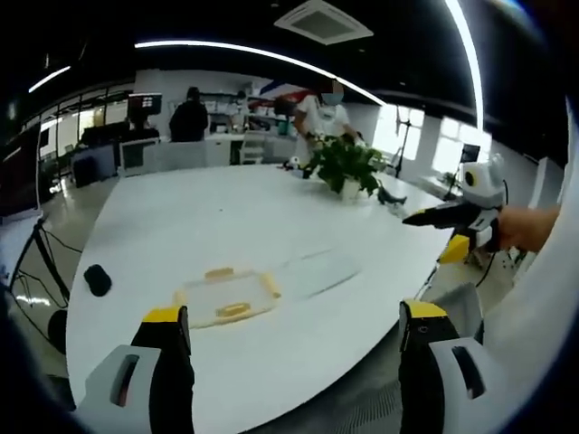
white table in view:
Yes.
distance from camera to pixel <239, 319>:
29.4 cm.
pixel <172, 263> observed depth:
36.9 cm.
